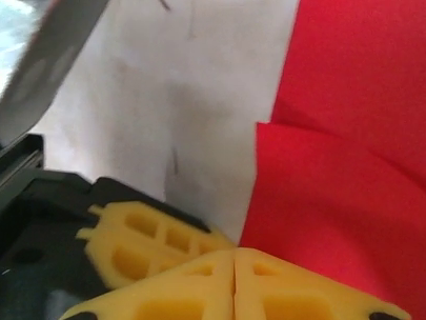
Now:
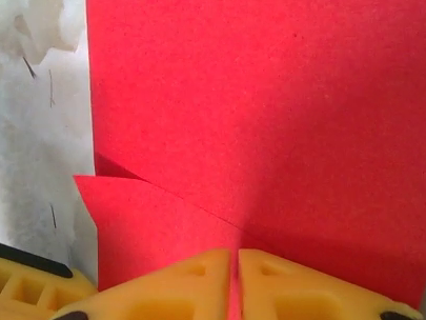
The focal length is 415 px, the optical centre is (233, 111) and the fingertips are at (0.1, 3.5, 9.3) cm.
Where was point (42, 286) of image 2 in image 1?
[188, 237]
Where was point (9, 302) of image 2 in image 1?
[165, 247]
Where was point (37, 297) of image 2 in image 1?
[187, 246]
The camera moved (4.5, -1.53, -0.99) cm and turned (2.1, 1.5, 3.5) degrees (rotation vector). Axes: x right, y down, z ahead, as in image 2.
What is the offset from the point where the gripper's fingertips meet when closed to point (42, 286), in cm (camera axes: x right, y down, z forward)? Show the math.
In image 1: (188, 237)
Lens distortion: small
With the camera's turn undone = (188, 237) rotated by (-2.1, -1.5, -3.5) degrees = (185, 257)
Parallax in x = 185 - 42 = 143 px
Pixels from centre = 185 - 233 = -48 px
Depth = (focal length · move right - pixels from centre · move ahead) / parallax = (415 · 4.5 - (-48) · (-0.99)) / 143 = (1867.5 - 47.52) / 143 = 1819.98 / 143 = 12.7 cm
Right of the camera = (x - centre x) · depth / focal length = (42 - 233) · 12.7 / 415 = -5.8 cm
Down from the camera = (y - centre y) · depth / focal length = (286 - 111) · 12.7 / 415 = 5.4 cm
From the fingertips = (right, down, depth) - fingertips = (-5.8, 5.4, 12.7) - (0.1, 3.5, 9.3) = (-5.9, 1.9, 3.4) cm
Between the fingers? no
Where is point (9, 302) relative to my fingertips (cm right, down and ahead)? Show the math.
In image 1: (165, 247)
Lens distortion: small
With the camera's turn undone = (165, 247) rotated by (-2.1, -1.5, -3.5) degrees = (162, 269)
Parallax in x = 162 - 9 = 153 px
Pixels from centre = 162 - 233 = -71 px
Depth = (focal length · move right - pixels from centre · move ahead) / parallax = (415 · 4.5 - (-71) · (-0.99)) / 153 = (1867.5 - 70.29) / 153 = 1797.21 / 153 = 11.7 cm
Right of the camera = (x - centre x) · depth / focal length = (9 - 233) · 11.7 / 415 = -6.3 cm
Down from the camera = (y - centre y) · depth / focal length = (302 - 111) · 11.7 / 415 = 5.4 cm
From the fingertips = (right, down, depth) - fingertips = (-6.3, 5.4, 11.7) - (0.1, 3.5, 9.3) = (-6.4, 1.9, 2.4) cm
Between the fingers? no
